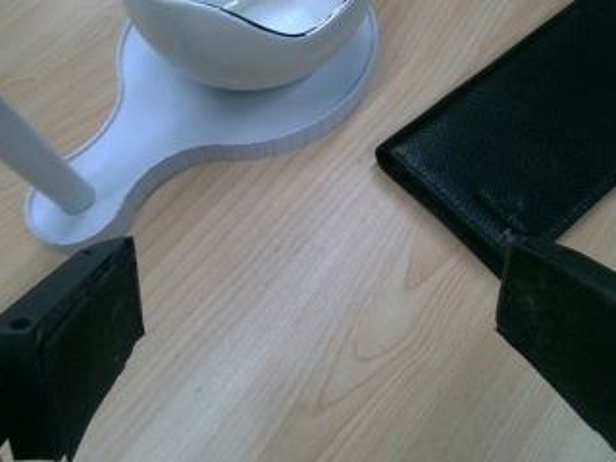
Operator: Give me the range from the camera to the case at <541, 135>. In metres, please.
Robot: ~0.229 meters
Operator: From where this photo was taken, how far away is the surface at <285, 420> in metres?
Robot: ~0.188 meters
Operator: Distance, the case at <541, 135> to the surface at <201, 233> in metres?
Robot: ~0.188 meters
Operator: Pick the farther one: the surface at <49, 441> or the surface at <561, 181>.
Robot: the surface at <561, 181>
